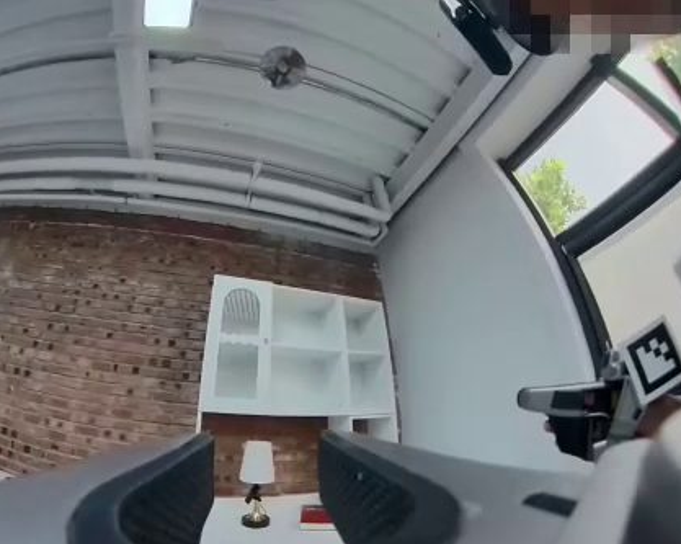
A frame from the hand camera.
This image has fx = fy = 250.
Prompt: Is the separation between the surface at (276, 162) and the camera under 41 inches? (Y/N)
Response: N

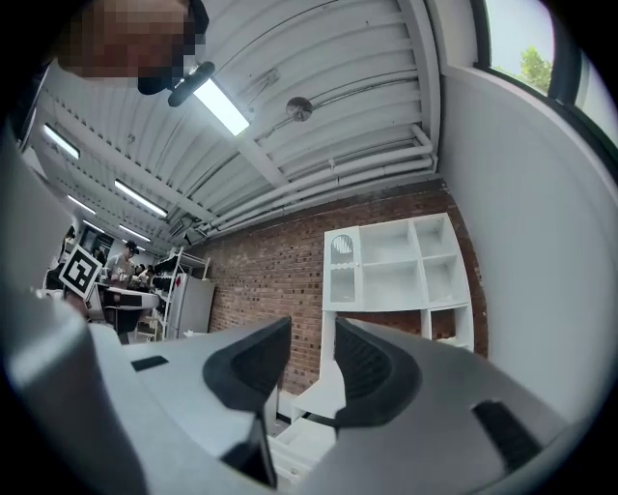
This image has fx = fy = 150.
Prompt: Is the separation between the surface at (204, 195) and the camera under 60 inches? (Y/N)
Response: N

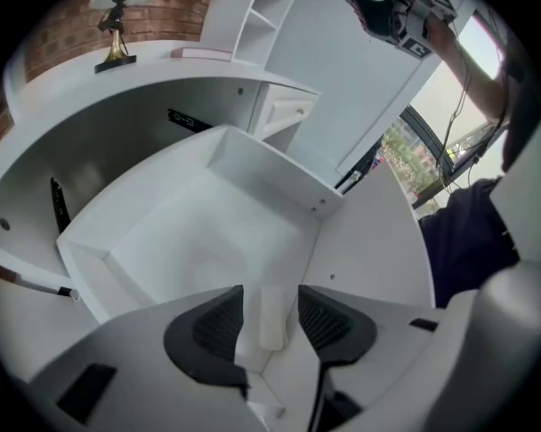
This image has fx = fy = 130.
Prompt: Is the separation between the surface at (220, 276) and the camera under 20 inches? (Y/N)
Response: Y

